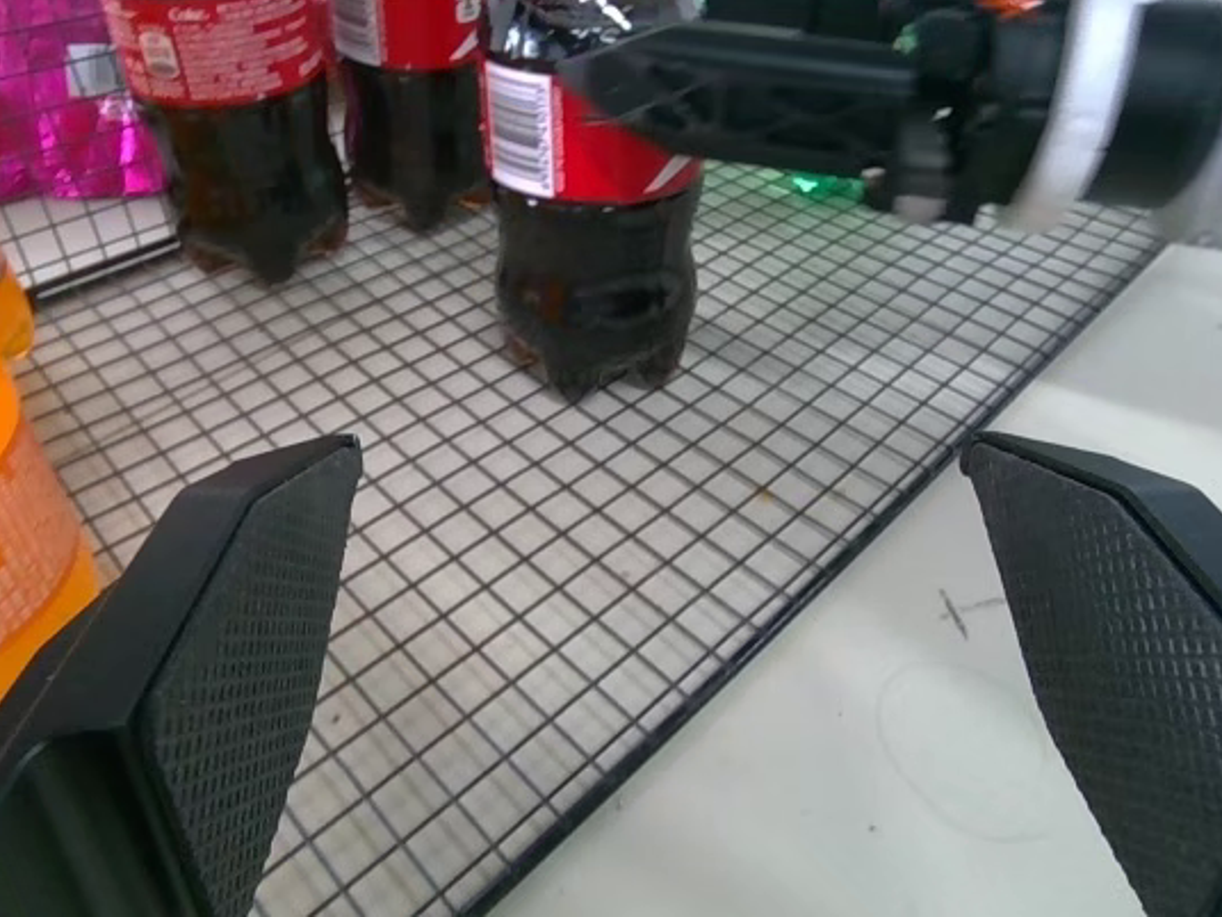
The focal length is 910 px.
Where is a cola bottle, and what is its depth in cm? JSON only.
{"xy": [213, 21], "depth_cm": 25.8}
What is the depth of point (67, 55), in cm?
35.4
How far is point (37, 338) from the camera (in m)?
0.296
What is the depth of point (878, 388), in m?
0.278
